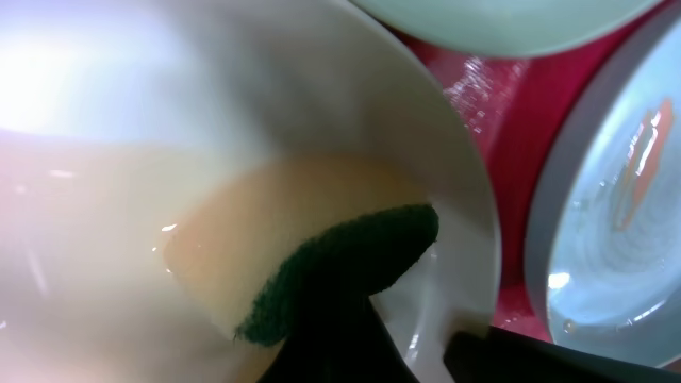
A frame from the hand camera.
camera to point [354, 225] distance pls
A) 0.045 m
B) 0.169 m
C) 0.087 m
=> C
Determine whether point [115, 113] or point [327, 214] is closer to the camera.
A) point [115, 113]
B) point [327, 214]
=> A
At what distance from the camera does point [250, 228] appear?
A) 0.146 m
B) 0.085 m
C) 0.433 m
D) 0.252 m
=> B
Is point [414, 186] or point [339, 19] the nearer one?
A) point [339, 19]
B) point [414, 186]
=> A
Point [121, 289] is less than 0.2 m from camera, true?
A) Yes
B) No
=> A
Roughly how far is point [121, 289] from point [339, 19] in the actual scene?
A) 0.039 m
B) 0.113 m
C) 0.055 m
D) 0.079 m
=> D
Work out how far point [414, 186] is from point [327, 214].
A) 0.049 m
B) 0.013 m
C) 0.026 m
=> C
